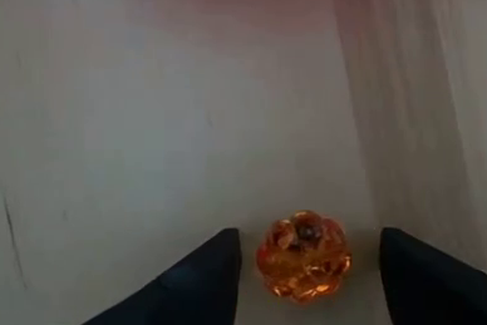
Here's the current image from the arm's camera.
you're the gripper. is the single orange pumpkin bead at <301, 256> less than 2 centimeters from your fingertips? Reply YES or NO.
YES

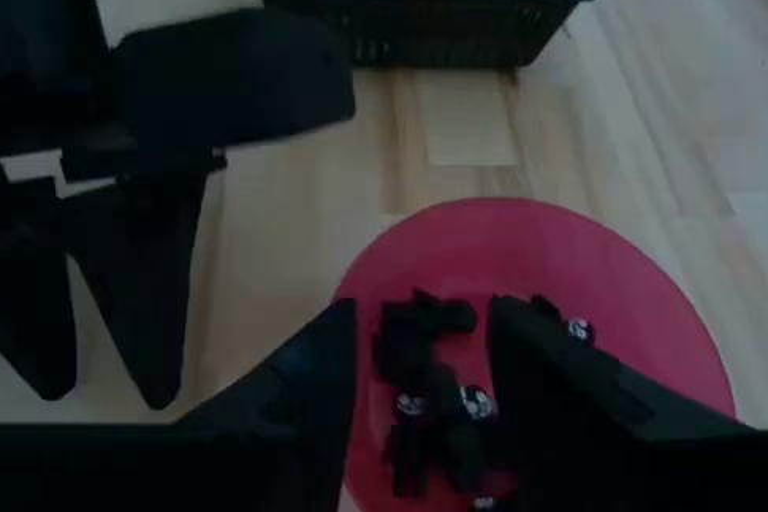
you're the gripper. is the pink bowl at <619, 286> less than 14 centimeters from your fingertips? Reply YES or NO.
YES

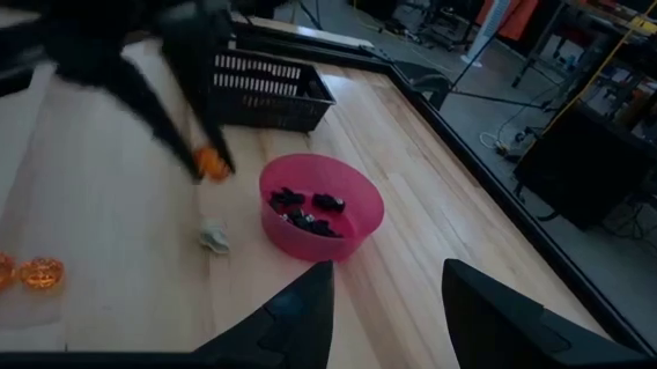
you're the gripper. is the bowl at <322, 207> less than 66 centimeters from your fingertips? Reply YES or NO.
YES

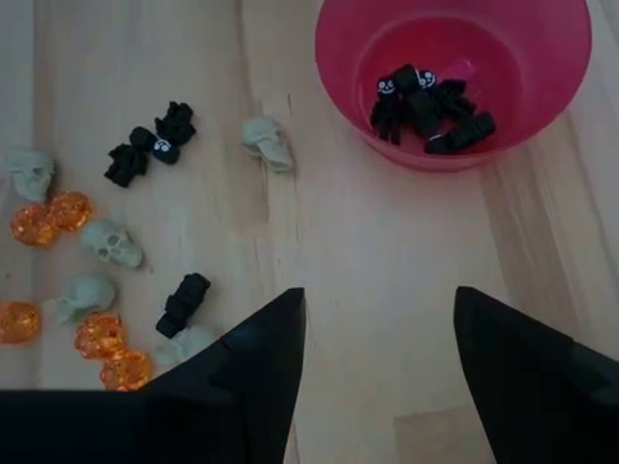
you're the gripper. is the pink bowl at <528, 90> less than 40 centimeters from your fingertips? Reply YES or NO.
YES

